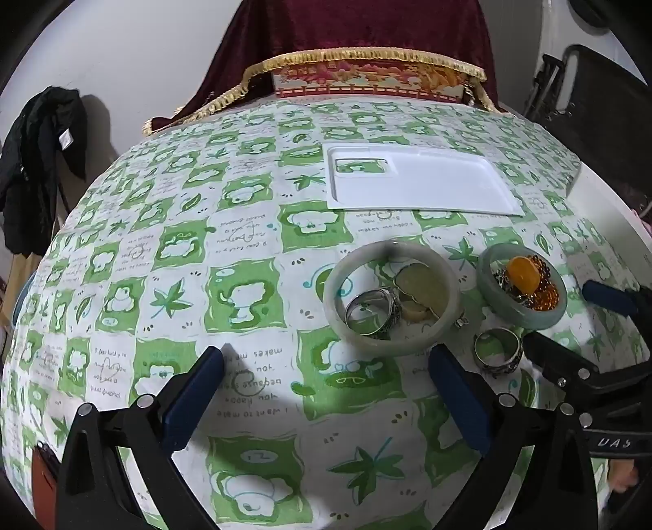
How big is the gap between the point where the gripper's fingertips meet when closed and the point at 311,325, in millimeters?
17

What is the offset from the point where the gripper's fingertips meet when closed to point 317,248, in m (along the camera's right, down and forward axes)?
(-0.006, -0.052, 0.020)

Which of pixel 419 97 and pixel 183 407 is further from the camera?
pixel 419 97

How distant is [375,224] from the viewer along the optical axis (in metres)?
0.17

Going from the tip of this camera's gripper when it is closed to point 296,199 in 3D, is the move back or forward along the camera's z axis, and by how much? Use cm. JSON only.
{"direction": "forward", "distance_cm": 4.6}

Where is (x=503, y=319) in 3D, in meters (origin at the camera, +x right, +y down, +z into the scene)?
(0.103, 0.025, 0.119)

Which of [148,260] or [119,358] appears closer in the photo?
[119,358]

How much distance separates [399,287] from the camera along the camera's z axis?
0.14 m

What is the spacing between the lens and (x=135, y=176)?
0.769 feet

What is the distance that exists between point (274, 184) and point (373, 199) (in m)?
0.08

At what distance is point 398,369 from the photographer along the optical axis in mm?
108

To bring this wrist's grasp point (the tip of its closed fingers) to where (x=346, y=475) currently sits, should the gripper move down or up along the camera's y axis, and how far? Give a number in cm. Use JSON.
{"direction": "down", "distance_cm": 4.7}

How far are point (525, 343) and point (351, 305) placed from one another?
0.10 metres

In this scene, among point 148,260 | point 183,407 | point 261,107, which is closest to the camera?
point 183,407

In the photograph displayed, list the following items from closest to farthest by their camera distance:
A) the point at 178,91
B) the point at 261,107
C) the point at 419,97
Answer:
the point at 261,107 → the point at 419,97 → the point at 178,91

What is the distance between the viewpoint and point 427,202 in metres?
0.18

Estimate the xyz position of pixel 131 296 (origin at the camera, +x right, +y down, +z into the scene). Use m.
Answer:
(-0.131, 0.013, 0.130)

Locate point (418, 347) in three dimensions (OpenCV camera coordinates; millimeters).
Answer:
(44, 34, 113)

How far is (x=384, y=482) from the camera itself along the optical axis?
0.252ft

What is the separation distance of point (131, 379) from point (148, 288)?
0.197 feet

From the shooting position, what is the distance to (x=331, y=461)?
84 millimetres

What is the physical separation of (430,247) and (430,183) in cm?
7.6

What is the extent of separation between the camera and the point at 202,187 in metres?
0.20

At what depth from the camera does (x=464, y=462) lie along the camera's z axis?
0.255 ft

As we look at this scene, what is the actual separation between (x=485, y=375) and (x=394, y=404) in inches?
2.03

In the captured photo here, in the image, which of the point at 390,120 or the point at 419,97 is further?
the point at 419,97

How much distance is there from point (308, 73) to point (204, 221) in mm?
405
